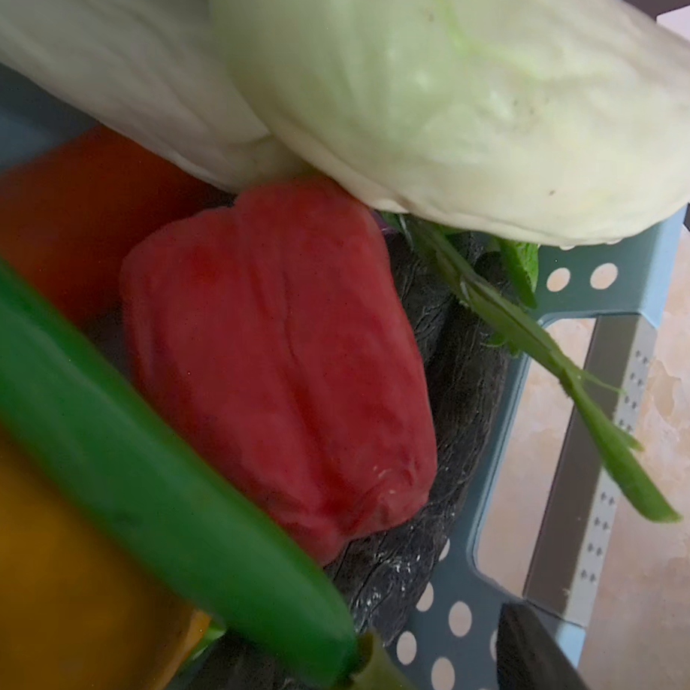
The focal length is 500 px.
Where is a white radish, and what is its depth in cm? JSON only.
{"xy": [56, 17], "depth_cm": 8.8}
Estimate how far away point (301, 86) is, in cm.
7.3
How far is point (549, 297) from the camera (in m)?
0.17
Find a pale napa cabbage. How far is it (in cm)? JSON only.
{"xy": [470, 79], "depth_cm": 7.4}
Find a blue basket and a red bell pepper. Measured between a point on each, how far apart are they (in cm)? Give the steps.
Blue basket: pixel (437, 676), depth ~ 14.2 cm
Red bell pepper: pixel (274, 368), depth ~ 9.2 cm
Offset in the image plane ~ 9.0 cm
Depth offset = 14.2 - 9.2 = 5.0 cm
Distance = sqrt(offset in the image plane**2 + depth offset**2) = sqrt(9.0**2 + 5.0**2) = 10.3 cm
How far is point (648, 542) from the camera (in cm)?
30.3
